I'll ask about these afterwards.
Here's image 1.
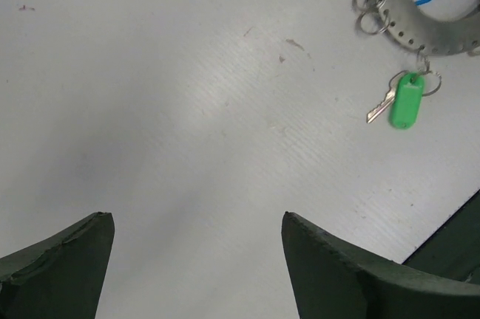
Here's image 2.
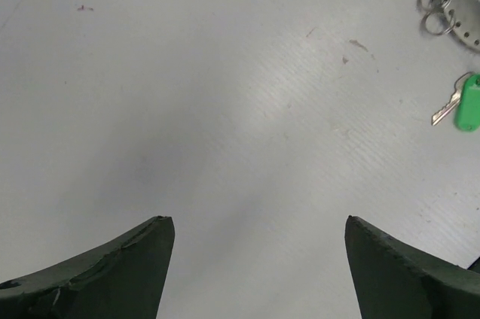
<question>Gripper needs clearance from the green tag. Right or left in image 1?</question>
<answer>Left.</answer>
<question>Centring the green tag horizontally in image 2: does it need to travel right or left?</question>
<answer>Left.</answer>
